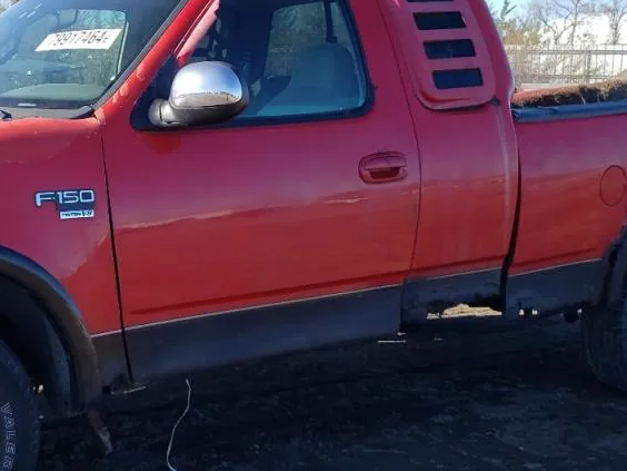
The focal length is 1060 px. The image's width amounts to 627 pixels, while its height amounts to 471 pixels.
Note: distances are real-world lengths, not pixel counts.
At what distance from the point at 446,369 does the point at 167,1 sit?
115 inches

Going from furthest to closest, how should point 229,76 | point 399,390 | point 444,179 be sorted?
point 399,390
point 444,179
point 229,76

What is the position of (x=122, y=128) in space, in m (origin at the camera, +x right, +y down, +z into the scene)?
(-0.68, -0.38, 3.72)

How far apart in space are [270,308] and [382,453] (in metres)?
0.99

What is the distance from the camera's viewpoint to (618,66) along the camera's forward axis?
3177 cm

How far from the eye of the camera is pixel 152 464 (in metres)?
4.44

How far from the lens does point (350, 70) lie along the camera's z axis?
177 inches

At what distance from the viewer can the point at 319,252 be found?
4251 mm

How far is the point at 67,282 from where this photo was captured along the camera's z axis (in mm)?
3578

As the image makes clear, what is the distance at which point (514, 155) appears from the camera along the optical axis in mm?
4876

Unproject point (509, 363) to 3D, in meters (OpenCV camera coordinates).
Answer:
(1.12, 0.74, 6.37)

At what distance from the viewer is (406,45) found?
4660mm

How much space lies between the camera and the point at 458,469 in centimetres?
464

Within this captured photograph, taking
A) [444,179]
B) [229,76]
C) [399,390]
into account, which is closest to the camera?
[229,76]

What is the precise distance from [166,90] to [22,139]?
598 millimetres

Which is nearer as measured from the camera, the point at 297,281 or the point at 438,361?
the point at 297,281

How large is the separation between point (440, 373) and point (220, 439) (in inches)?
67.0

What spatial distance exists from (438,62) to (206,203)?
141cm

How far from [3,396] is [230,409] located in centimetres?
185

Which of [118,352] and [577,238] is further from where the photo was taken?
[577,238]

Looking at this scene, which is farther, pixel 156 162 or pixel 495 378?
pixel 495 378

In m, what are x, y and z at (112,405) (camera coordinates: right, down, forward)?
(-0.98, 0.83, 5.09)

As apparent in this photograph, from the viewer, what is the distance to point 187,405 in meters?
5.11
